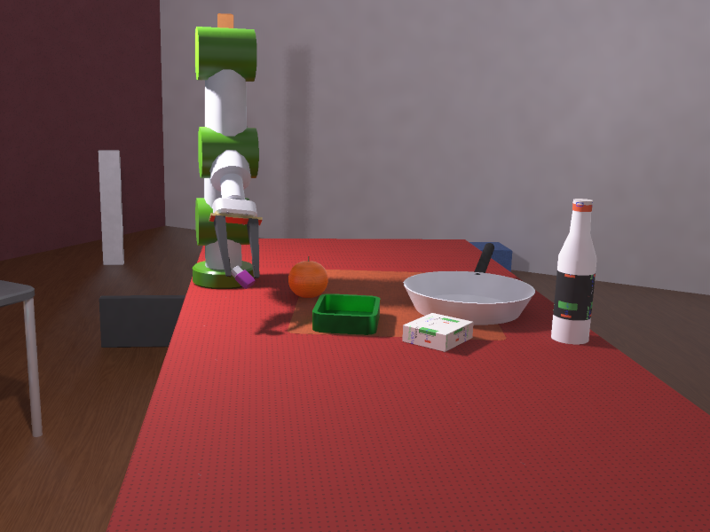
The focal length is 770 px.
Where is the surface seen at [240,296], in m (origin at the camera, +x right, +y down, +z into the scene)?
(-0.220, 0.059, 1.463)

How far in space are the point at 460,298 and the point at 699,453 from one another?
25.96 inches

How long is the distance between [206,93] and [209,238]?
280 mm

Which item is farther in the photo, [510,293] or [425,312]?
[510,293]

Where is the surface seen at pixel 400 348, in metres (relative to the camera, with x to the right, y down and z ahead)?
(0.071, 0.128, 1.195)

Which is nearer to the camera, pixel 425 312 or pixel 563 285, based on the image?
pixel 563 285

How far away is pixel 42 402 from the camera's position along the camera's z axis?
8.398ft

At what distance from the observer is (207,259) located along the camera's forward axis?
1.535m

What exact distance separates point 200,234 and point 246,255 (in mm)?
337

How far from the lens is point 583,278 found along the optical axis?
3.983ft

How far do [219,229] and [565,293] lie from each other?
1.914 feet

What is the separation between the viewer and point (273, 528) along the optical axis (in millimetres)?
694

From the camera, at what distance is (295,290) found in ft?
4.739

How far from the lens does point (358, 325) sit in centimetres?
125.0

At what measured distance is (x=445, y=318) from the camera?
125.8 centimetres

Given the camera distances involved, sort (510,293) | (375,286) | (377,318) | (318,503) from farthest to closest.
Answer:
(375,286) → (510,293) → (377,318) → (318,503)

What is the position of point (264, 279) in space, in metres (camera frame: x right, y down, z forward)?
(-0.188, 0.029, 1.598)

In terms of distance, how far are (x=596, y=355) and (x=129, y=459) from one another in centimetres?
148.5

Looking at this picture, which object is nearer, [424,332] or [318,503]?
[318,503]

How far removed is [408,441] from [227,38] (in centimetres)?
83.1

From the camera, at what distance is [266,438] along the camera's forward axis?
87.2 centimetres

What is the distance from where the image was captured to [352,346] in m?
1.196

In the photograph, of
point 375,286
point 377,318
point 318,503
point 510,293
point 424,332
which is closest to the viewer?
point 318,503
